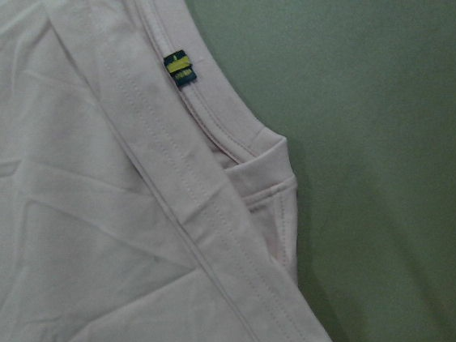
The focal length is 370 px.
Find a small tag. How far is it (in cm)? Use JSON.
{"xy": [176, 62], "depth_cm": 18.6}
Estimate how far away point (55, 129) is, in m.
0.188
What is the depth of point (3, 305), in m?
0.186
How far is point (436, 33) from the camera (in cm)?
18.5
